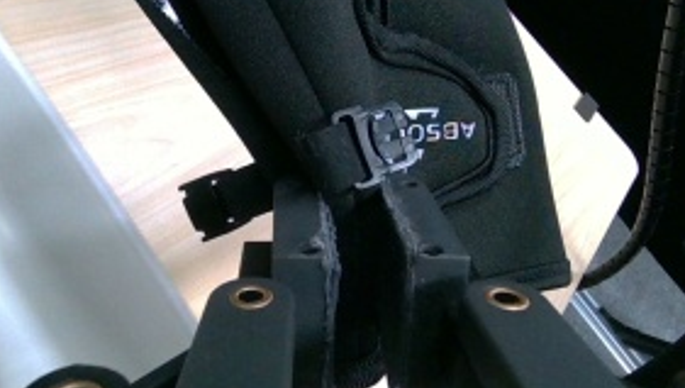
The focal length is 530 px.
By my estimate, the glove at pixel <332, 23> is 9.6 cm from the camera.
From the viewpoint of this photo, the point at <271, 125> is 9.6 cm away.
The camera's distance to the point at <115, 245> comes out to 15.4 cm.
Of the two, the point at <225, 96> and the point at <145, 296>, the one nearest the camera is the point at <225, 96>.
Measured from the camera, the point at <586, 357> is 6.4 cm away.
Comparing the point at <344, 213> with the point at <522, 215>, the nearer to the camera is the point at <344, 213>.
